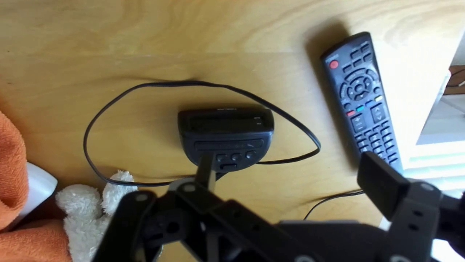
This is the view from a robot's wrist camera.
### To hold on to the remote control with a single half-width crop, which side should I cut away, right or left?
left

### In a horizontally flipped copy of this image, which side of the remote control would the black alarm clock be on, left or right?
right

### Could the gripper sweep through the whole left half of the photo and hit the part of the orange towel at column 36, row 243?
yes

